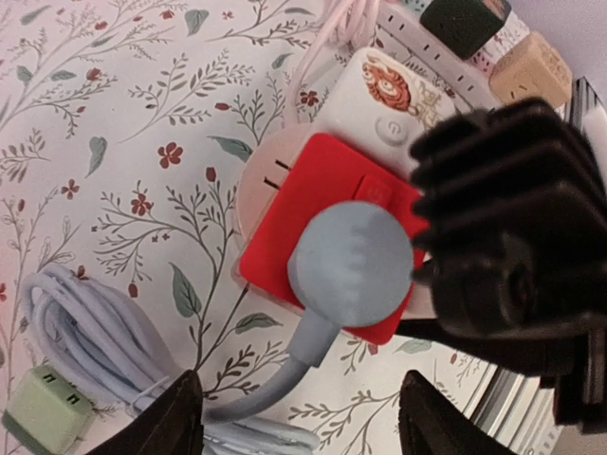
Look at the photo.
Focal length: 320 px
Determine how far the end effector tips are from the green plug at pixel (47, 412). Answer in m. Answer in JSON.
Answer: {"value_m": 0.14}
